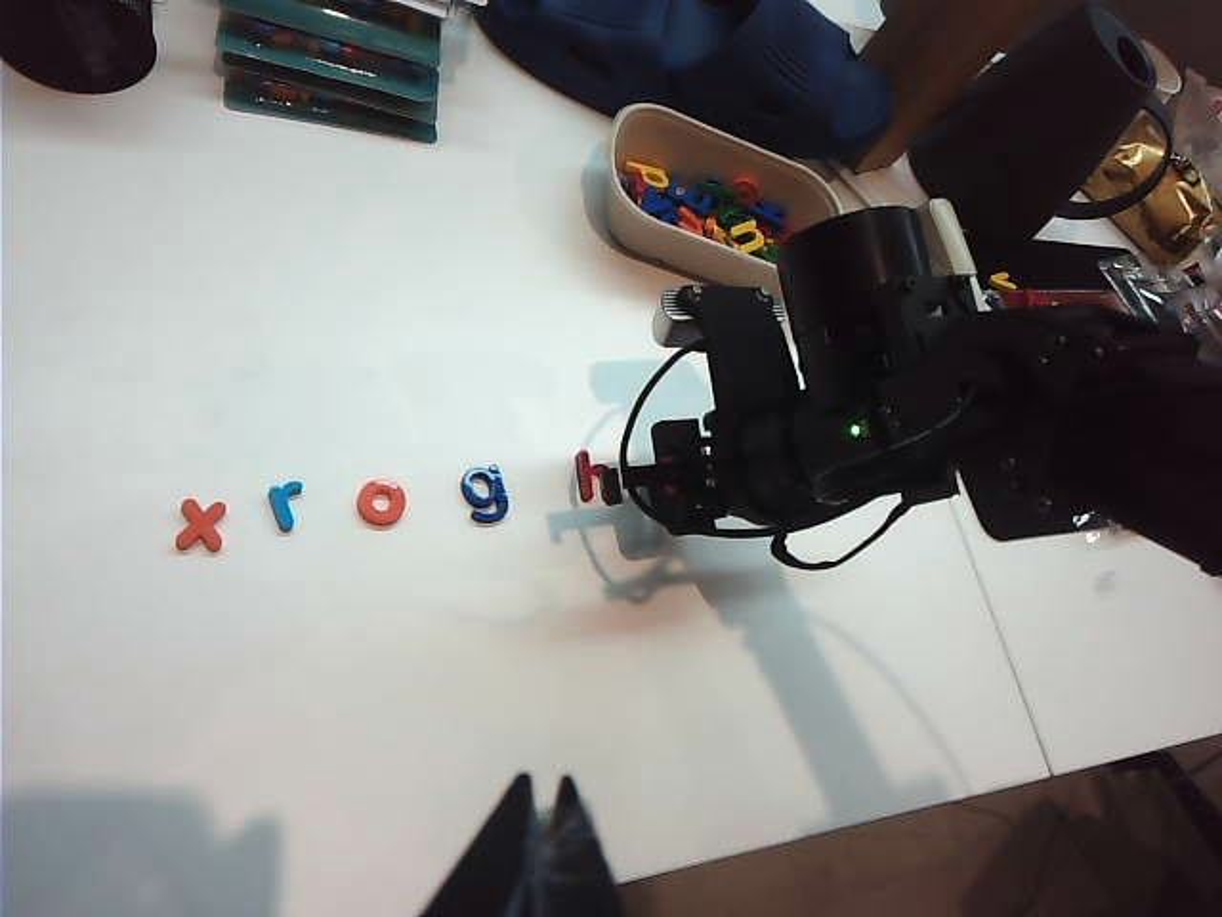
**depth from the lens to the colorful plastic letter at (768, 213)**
about 66.6 centimeters

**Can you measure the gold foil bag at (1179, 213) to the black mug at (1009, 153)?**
about 28.6 centimeters

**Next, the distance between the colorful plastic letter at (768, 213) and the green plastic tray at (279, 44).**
about 35.3 centimeters

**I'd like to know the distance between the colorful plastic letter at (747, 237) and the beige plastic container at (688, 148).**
about 7.9 centimeters

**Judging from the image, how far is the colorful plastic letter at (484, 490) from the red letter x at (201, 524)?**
about 14.2 centimeters

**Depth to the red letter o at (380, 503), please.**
about 45.8 centimeters

